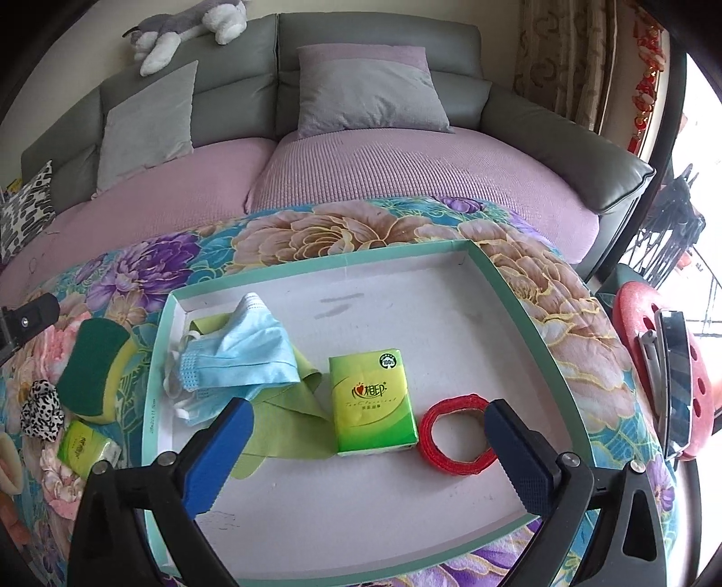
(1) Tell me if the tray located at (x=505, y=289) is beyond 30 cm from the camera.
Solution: nope
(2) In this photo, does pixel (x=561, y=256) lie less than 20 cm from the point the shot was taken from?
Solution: nope
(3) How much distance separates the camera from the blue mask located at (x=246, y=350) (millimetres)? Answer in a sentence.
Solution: From the lens, the blue mask located at (x=246, y=350) is about 167 mm away.
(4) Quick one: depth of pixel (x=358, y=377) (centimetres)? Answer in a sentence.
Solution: Pixel (x=358, y=377) sits 16.6 cm from the camera.
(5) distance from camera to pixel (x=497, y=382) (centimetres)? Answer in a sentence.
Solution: Pixel (x=497, y=382) is at a depth of 18.6 cm.
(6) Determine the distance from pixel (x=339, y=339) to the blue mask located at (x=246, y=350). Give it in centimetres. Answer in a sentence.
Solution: Measured in 3D, the distance from pixel (x=339, y=339) to the blue mask located at (x=246, y=350) is 7.2 cm.
